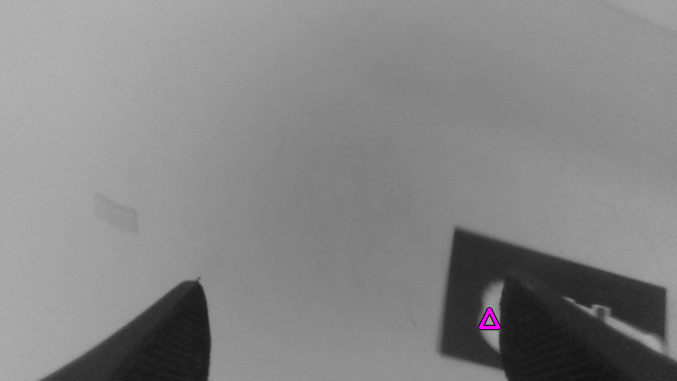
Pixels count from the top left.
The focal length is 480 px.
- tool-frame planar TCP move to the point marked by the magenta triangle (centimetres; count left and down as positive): -11.3, 15.2
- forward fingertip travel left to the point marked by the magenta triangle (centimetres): 21.1
